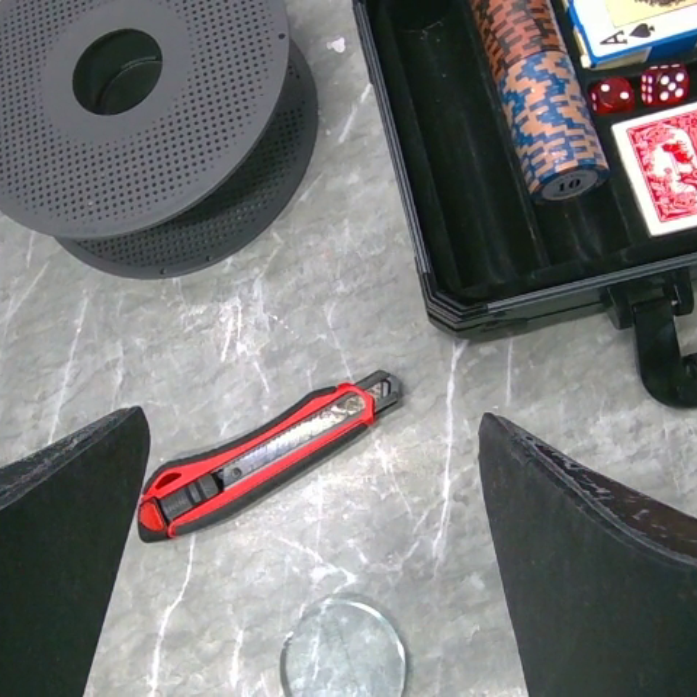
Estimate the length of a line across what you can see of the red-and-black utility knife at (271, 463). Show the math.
Real size ≈ 3.2 cm
Endpoints: (255, 430), (282, 484)
Size in the image = √((282 − 255)² + (484 − 430)²) = 60 px
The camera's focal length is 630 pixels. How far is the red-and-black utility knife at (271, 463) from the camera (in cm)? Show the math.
Distance = focal length × real size ÷ size in the image = 630 × 3.2 ÷ 60 = 33.6 cm
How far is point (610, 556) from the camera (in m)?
0.078
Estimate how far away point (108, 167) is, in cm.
33.1
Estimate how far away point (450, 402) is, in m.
0.334
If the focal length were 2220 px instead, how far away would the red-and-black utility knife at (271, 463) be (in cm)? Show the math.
Distance = focal length × real size ÷ size in the image = 2220 × 3.2 ÷ 60 = 118.4 cm
